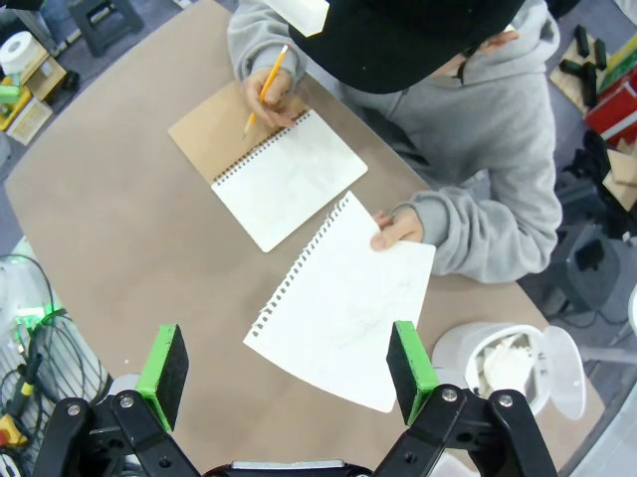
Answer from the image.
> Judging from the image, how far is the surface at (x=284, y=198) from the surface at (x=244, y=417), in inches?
13.5
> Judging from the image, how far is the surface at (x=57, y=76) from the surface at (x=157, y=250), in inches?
66.6
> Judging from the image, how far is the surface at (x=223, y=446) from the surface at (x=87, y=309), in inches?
12.6
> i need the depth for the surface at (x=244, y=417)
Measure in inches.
19.7
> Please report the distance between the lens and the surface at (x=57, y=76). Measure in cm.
140.6
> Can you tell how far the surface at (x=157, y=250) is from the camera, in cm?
53.8
